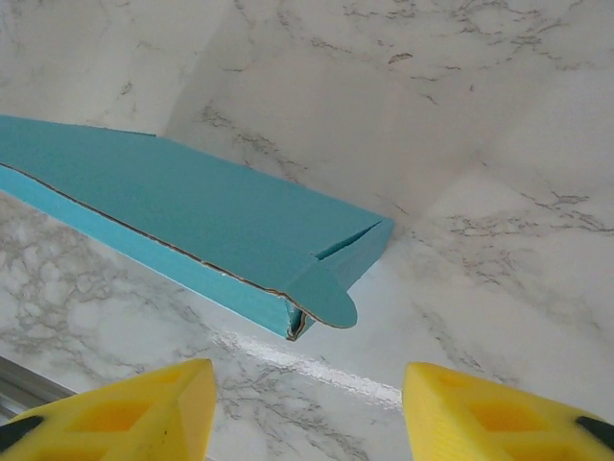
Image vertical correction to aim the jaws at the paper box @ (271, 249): up
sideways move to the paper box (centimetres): left by 1.3
